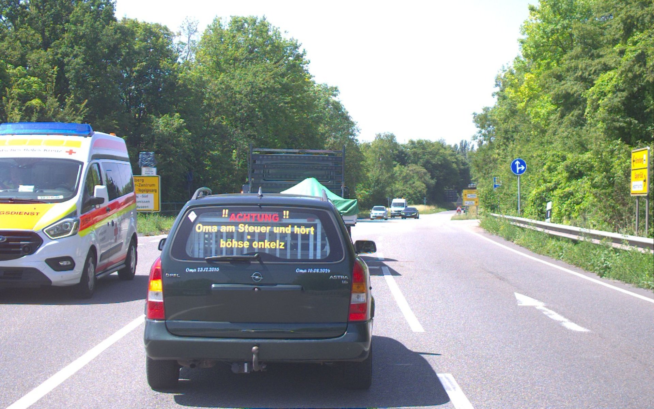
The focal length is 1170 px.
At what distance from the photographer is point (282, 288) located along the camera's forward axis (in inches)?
310

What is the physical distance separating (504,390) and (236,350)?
230cm

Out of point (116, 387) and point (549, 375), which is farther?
point (549, 375)

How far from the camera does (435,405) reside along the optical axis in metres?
8.19

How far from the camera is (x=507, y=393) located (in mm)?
8669

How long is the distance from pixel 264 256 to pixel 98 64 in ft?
192

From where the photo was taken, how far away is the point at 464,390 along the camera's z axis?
8.83m

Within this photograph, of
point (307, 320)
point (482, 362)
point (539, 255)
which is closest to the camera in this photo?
point (307, 320)

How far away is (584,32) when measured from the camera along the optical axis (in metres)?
49.4

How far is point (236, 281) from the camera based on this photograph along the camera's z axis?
783 centimetres

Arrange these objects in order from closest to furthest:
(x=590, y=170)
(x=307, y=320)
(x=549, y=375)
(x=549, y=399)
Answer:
(x=307, y=320) < (x=549, y=399) < (x=549, y=375) < (x=590, y=170)

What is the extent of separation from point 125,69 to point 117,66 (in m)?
11.9

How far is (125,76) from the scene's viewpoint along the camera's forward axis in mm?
70879

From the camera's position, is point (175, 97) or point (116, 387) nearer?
point (116, 387)

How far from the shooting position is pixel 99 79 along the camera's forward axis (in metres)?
67.6

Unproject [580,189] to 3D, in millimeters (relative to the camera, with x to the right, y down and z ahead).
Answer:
(8998, -372, 40989)

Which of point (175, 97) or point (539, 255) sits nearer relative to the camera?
point (539, 255)

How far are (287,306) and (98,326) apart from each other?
5219 mm

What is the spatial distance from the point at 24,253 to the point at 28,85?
4653 cm

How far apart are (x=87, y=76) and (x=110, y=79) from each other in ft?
5.67

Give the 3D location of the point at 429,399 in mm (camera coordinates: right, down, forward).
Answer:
(752, 1420, 8398)

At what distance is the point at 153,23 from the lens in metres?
77.3

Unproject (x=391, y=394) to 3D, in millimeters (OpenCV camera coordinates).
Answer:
(498, 1428, 8664)
